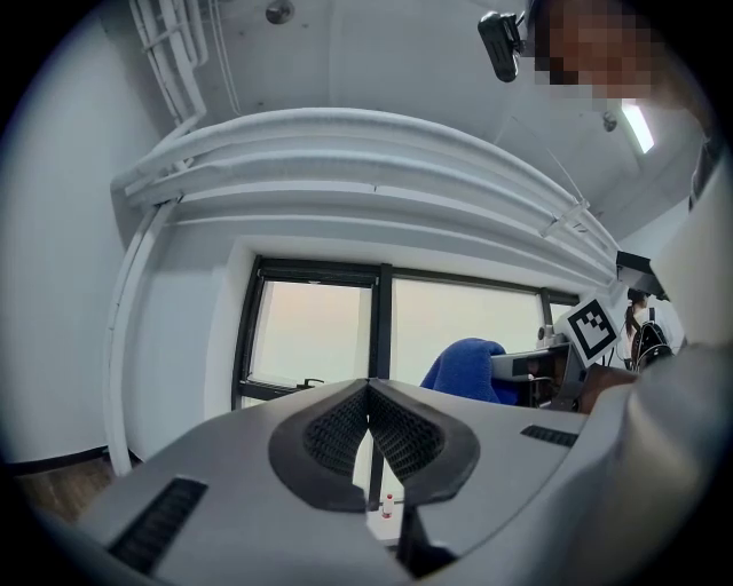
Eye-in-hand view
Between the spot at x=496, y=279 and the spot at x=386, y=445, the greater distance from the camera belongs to the spot at x=496, y=279.
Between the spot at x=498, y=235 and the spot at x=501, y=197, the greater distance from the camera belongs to the spot at x=498, y=235.
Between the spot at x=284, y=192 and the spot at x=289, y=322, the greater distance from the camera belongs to the spot at x=289, y=322.
